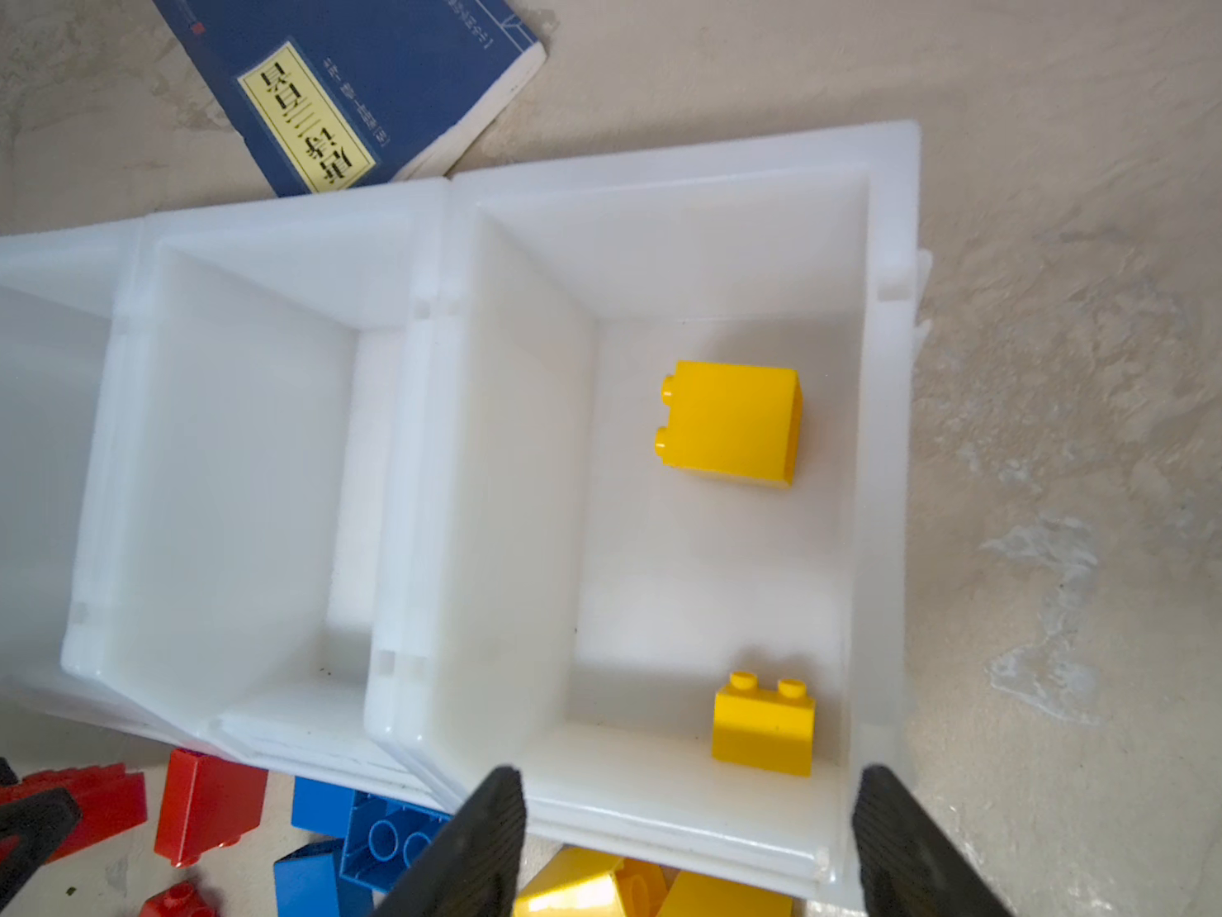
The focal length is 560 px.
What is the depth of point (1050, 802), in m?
0.169
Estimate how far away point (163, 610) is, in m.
0.188
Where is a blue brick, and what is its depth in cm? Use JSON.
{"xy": [322, 906], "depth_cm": 22.3}
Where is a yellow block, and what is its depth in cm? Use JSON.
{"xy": [729, 431], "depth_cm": 17.2}
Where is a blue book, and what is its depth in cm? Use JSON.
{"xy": [355, 91], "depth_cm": 25.5}
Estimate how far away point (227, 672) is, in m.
0.207
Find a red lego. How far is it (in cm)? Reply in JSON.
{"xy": [212, 807], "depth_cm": 23.3}
